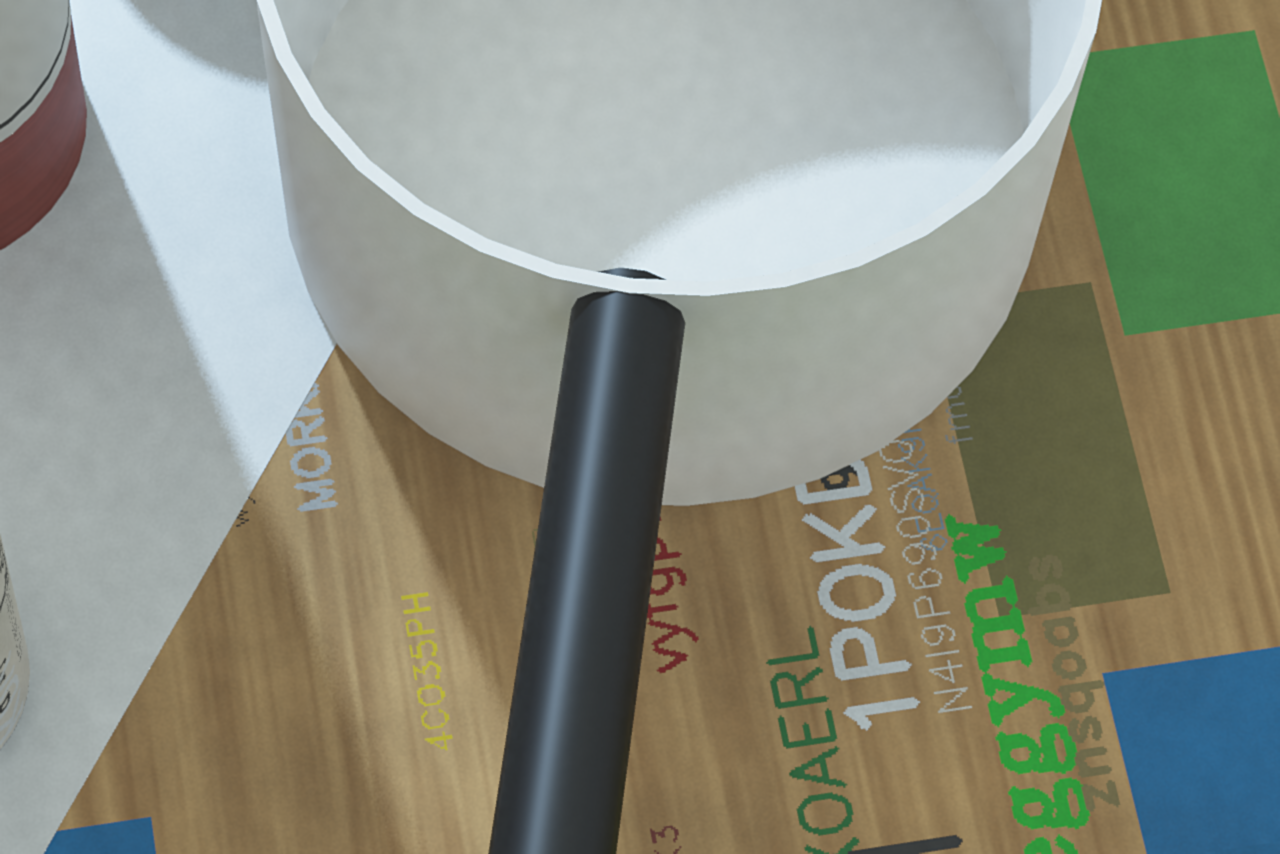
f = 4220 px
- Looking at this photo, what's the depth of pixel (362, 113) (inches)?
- 36.1 in
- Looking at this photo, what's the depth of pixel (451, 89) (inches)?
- 36.3 in
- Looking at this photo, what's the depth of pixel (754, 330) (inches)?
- 32.0 in
